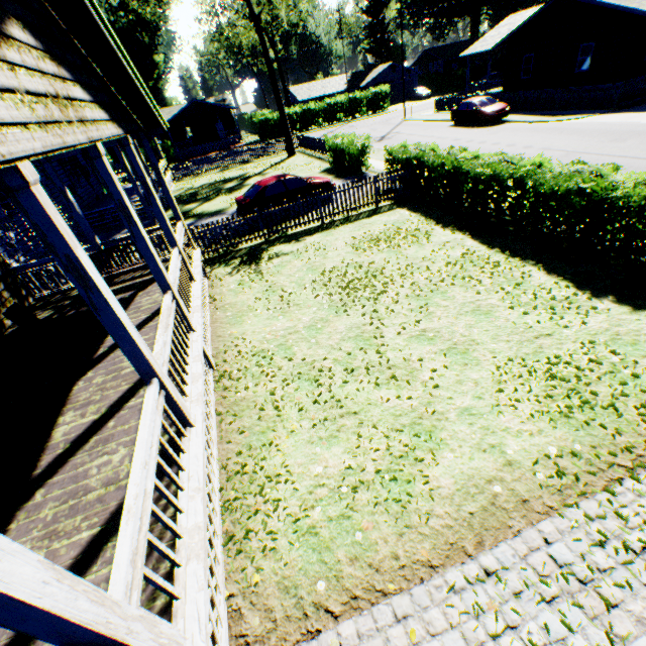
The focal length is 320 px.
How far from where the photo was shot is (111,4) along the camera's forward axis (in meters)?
47.8

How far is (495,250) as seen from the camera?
8984 mm

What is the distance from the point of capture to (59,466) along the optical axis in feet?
14.9

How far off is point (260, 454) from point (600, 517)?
446 centimetres

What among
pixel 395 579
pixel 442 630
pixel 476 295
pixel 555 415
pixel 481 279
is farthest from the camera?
pixel 481 279

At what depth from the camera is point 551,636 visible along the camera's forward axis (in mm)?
3059

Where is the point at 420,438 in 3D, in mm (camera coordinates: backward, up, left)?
(-4934, -1765, -1488)

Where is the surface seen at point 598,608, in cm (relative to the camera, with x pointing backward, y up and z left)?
(-315, -278, -268)

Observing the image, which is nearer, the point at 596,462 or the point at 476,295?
the point at 596,462

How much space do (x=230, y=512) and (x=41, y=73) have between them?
19.2 feet

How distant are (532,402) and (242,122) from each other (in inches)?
3651

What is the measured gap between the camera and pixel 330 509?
4.36m

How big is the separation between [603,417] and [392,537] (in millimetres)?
3507

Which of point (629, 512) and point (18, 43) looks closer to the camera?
point (18, 43)

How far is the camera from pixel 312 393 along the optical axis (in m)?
6.06

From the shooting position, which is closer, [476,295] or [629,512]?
[629,512]

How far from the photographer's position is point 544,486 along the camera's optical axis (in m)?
4.09

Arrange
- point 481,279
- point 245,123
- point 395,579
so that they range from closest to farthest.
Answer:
point 395,579
point 481,279
point 245,123

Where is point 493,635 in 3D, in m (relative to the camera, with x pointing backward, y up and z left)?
(-3.12, -3.01, -1.64)

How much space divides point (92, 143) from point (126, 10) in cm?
7713

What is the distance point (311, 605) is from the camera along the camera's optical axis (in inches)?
141

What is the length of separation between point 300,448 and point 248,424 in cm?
115

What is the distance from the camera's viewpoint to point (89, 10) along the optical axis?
475cm
